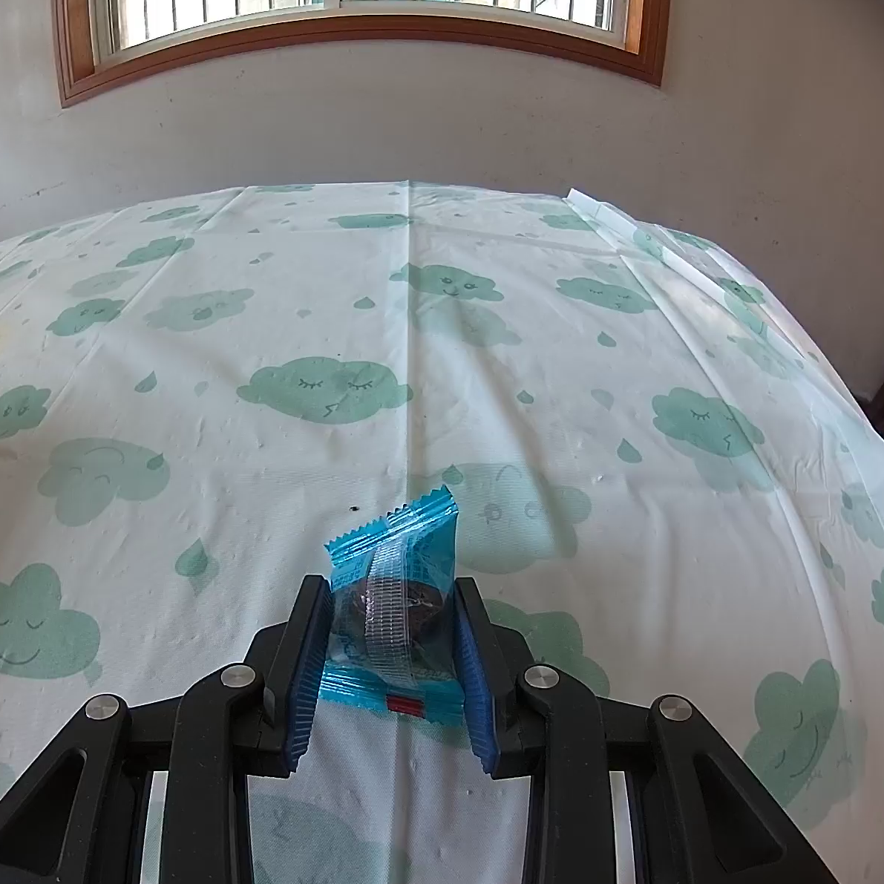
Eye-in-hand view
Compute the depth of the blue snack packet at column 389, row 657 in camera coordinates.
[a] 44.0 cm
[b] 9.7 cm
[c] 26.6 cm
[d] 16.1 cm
b
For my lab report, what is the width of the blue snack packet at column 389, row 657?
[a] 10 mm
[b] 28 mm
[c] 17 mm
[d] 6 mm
b
